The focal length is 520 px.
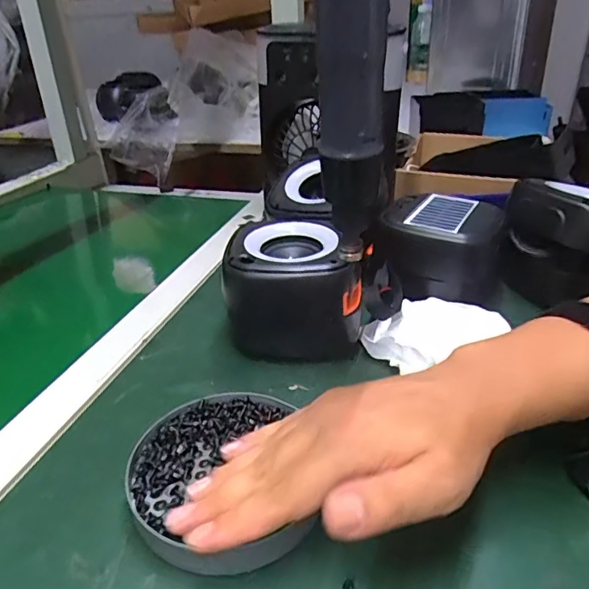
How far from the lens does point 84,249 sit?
3.367 feet

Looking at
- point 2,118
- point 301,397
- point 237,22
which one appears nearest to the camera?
point 301,397

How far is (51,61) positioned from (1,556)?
844 millimetres

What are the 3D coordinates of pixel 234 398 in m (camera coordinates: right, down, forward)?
(-0.041, 0.070, 0.349)

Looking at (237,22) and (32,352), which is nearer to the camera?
(32,352)

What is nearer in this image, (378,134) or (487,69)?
(378,134)

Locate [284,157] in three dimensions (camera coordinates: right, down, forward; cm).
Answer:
(-1.2, -16.8, 63.4)

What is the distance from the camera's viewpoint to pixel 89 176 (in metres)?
1.00

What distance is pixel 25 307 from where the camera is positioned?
3.417ft

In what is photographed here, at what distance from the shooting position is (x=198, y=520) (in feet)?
0.84

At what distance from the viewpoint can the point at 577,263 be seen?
45.8 centimetres

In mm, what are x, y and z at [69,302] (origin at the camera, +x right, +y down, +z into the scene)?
(-467, 17, 1077)

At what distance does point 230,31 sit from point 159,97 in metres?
0.62

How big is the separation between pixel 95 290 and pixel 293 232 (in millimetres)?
782

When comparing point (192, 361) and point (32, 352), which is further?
point (32, 352)

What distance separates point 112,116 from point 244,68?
338 mm

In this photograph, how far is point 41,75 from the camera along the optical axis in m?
0.89

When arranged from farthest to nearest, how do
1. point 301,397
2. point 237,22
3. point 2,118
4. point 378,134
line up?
1. point 2,118
2. point 237,22
3. point 301,397
4. point 378,134

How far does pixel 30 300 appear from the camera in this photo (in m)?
1.04

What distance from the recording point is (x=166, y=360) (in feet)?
1.40

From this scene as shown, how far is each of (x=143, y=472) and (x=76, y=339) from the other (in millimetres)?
900

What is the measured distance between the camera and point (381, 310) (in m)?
0.41

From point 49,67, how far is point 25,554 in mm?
845
